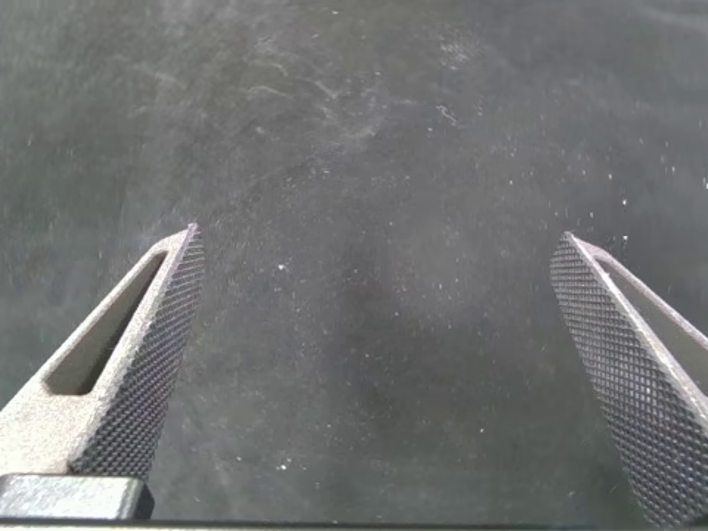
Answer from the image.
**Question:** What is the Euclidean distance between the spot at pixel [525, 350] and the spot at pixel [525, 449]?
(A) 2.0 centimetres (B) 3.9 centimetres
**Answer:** B

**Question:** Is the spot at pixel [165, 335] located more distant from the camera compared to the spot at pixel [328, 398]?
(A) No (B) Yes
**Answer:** A

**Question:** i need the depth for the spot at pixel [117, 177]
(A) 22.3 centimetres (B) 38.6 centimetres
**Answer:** A

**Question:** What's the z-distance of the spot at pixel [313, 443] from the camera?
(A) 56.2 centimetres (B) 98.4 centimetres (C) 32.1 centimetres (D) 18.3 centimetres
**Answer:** D

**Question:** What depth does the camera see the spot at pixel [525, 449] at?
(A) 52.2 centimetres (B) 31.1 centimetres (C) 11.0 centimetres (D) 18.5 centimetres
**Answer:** D

